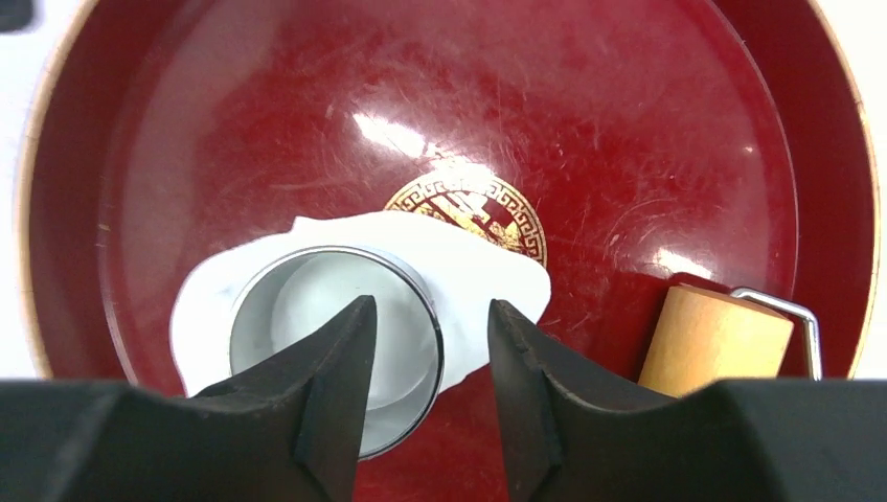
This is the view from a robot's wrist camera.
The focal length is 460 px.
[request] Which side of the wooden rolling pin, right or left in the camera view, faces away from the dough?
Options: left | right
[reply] right
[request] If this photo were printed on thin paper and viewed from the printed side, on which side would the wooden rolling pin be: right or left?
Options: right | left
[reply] right
